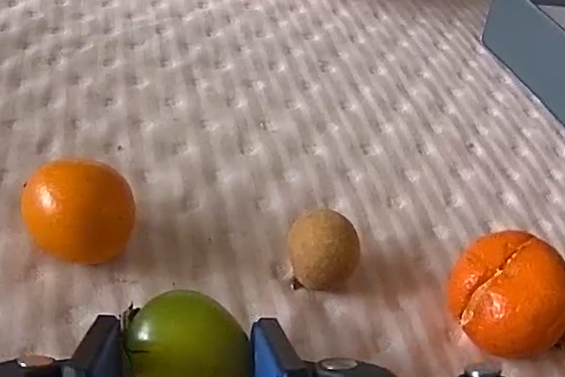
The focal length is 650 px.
Operator: Teleop here, how wide is the smooth small orange fruit at pixel <75, 207> so I can set the jaws, in centimetres?
Robot: 3.3
Operator: closer to camera: the smooth small orange fruit at pixel <75, 207> or the glossy green tomato at pixel <187, 345>?
Robot: glossy green tomato
